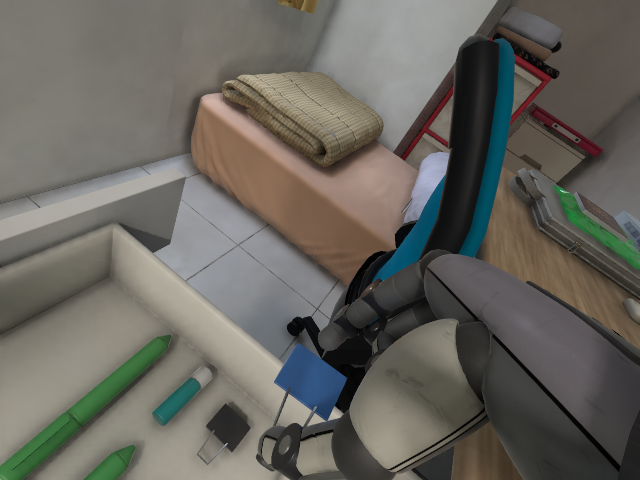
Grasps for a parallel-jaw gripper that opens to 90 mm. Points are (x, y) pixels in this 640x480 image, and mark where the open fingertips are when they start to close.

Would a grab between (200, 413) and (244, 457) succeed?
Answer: Yes

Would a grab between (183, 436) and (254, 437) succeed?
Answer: No

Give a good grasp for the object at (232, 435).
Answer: [[195, 415], [243, 462]]

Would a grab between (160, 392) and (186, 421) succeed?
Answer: Yes

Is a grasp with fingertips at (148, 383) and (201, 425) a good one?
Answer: Yes

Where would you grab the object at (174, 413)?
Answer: [[166, 380], [199, 413]]

